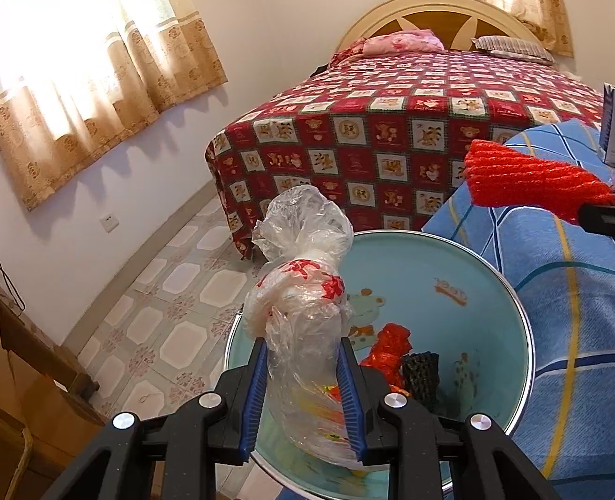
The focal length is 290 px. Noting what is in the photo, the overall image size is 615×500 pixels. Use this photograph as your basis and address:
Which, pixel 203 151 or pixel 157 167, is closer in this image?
pixel 157 167

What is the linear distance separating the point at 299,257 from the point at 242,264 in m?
1.160

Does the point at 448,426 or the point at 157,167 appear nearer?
the point at 448,426

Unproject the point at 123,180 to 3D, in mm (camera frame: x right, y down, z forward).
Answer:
(-994, -402, 1319)

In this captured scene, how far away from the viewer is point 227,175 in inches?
37.97

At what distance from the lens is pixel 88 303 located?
1185mm

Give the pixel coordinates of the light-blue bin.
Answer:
(507, 295)

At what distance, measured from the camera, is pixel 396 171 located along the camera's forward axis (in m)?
0.706

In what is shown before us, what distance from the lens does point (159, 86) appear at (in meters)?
1.254

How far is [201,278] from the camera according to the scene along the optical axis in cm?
127.5

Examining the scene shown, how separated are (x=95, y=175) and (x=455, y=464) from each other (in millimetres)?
1639

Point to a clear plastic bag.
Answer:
(300,295)

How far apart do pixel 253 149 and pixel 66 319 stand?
125.1 centimetres

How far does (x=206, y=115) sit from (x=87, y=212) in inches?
41.22

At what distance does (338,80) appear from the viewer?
3.439ft

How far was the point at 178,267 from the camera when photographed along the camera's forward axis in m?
1.394

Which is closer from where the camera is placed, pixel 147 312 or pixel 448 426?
pixel 448 426

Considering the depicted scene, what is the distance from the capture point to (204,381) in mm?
855

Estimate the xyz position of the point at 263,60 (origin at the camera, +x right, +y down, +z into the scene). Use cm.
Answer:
(-38.0, -170.4, 216.3)
